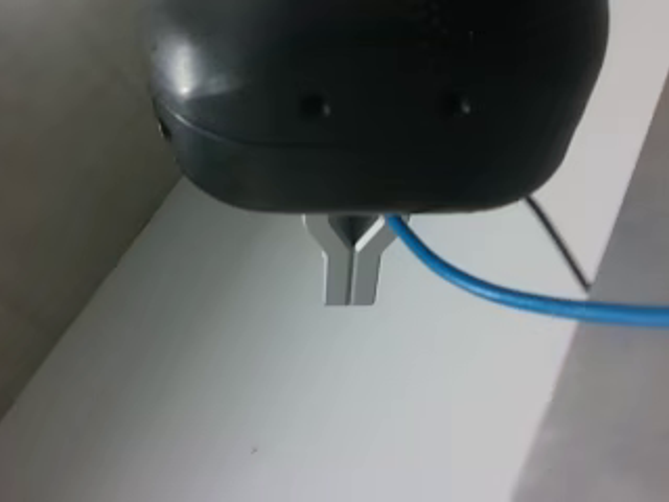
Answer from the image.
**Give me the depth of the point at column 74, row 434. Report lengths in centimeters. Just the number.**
172.8

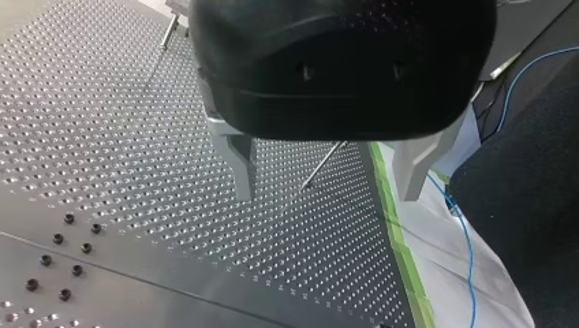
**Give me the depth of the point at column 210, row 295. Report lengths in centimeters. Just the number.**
49.8

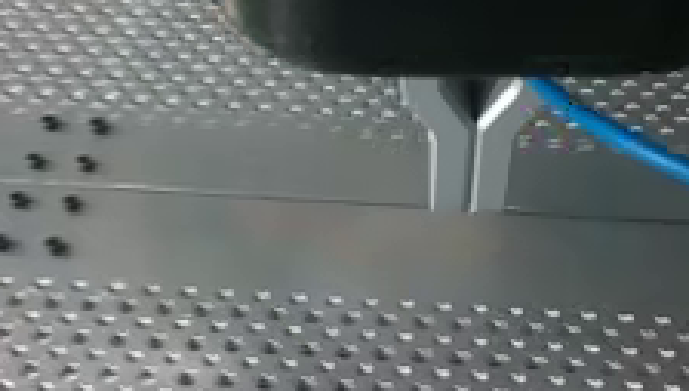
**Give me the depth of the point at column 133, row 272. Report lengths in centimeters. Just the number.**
52.8

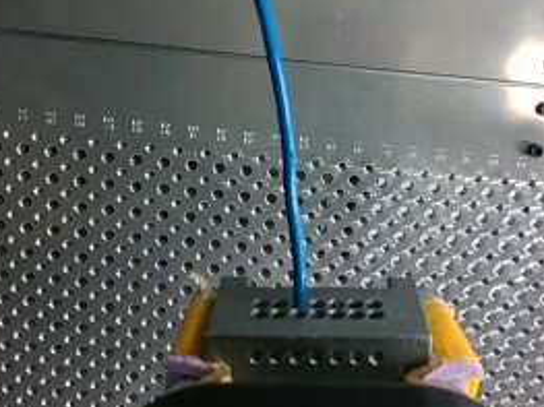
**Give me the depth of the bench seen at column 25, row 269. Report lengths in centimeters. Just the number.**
48.8

